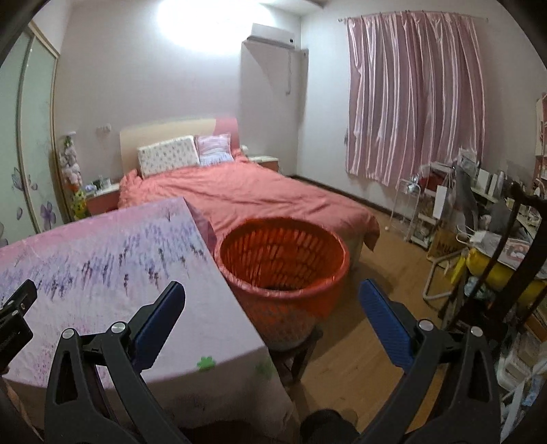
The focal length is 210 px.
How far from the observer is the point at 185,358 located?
187mm

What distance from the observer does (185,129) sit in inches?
82.98

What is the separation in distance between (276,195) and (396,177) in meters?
1.495

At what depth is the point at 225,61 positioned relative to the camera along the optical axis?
2.058m

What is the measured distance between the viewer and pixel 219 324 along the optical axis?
23.9 centimetres

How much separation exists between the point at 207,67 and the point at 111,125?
1.326 m

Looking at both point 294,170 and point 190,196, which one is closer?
point 190,196

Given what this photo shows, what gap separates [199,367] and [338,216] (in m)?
1.057

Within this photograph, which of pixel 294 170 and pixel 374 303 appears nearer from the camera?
pixel 374 303

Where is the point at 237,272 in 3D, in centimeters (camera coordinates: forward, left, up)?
(48.7, 8.5, -12.1)

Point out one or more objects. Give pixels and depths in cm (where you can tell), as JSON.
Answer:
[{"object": "desk", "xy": [483, 195]}, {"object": "round orange mesh basket", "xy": [284, 260]}, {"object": "salmon cover", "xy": [246, 195], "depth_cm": 141.2}]

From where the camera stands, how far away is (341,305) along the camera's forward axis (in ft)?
3.619

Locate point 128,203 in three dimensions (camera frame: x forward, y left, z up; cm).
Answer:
(128.1, 105.8, 13.5)

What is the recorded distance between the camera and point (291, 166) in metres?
3.335

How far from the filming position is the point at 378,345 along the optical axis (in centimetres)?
83.0

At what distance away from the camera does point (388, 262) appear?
4.765ft

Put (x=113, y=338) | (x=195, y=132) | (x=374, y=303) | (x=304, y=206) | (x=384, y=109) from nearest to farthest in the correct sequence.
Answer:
(x=113, y=338), (x=374, y=303), (x=304, y=206), (x=384, y=109), (x=195, y=132)

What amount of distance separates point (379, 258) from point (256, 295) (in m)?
1.502
